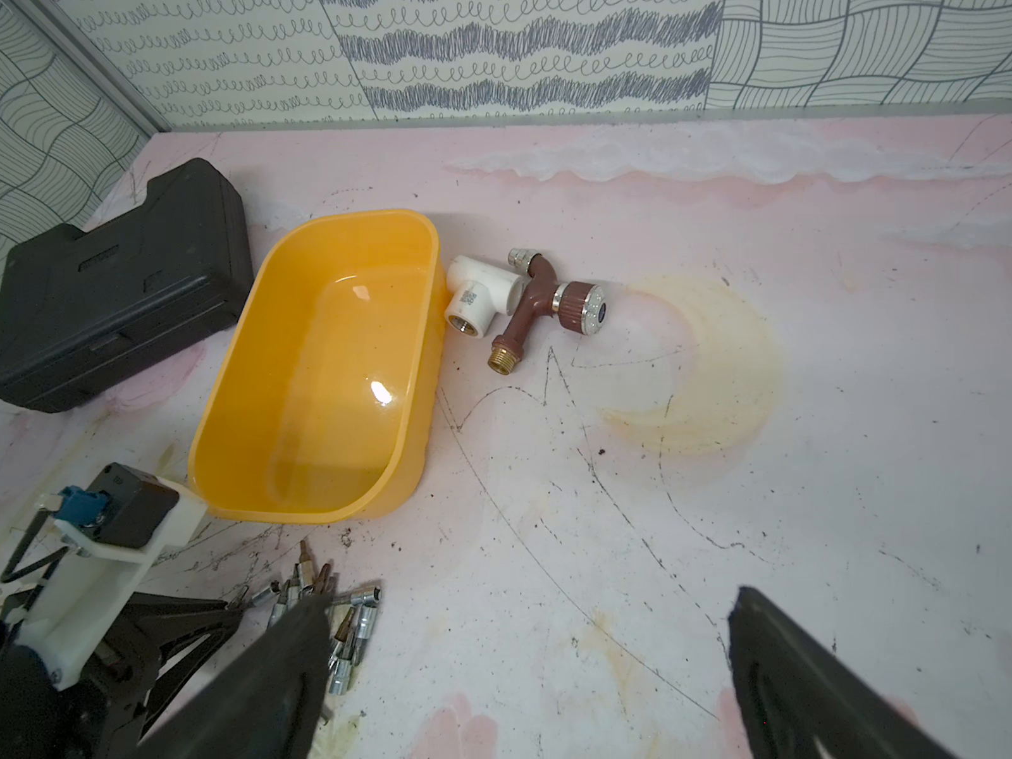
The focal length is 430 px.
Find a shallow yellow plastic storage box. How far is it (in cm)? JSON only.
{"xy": [312, 436], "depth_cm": 36.3}
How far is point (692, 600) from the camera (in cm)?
26.6
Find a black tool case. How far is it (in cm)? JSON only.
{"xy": [114, 296], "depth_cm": 39.1}
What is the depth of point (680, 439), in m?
0.309
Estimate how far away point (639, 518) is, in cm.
29.1
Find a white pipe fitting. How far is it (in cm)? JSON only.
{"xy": [486, 288], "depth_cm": 35.6}
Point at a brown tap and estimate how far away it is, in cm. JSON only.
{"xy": [574, 302], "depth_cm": 33.1}
